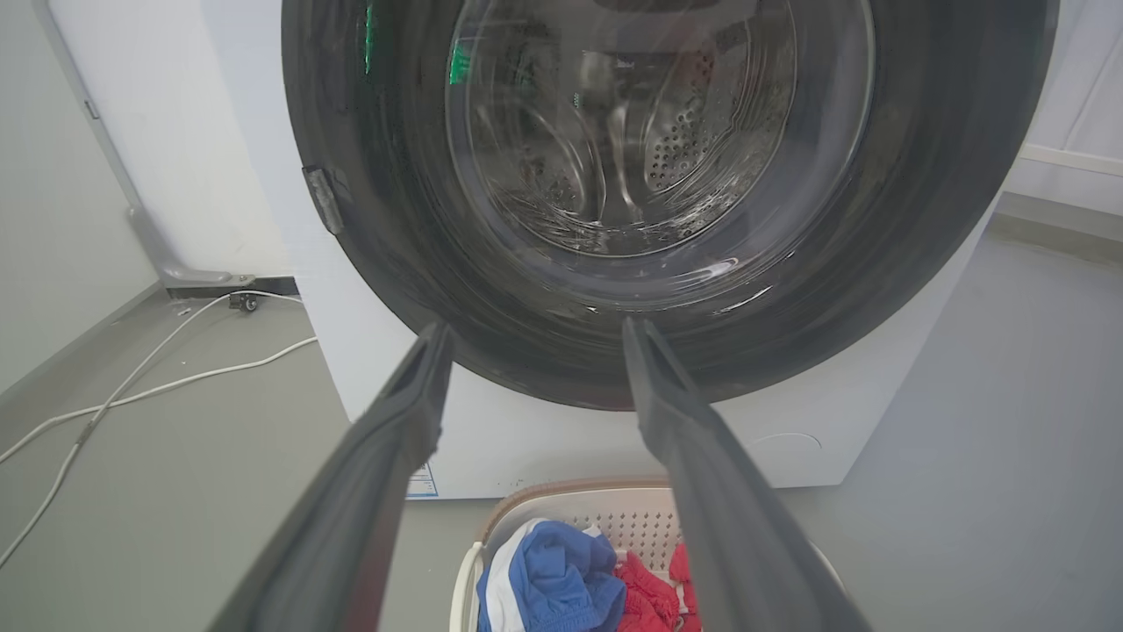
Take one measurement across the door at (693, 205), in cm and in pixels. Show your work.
True size ≈ 48.1 cm
Endpoints: (317, 205), (987, 205)
Size in pixels = 987 - 317 = 670 px
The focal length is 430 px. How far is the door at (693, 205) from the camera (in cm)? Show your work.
Distance from the camera = focal length * true size / size in pixels = 430 * 48.1 / 670 = 30.9 cm
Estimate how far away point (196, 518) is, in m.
0.577
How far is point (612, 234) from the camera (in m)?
0.410
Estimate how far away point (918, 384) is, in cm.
74.6
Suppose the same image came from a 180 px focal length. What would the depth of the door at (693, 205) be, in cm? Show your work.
Distance from the camera = focal length * true size / size in pixels = 180 * 48.1 / 670 = 12.9 cm
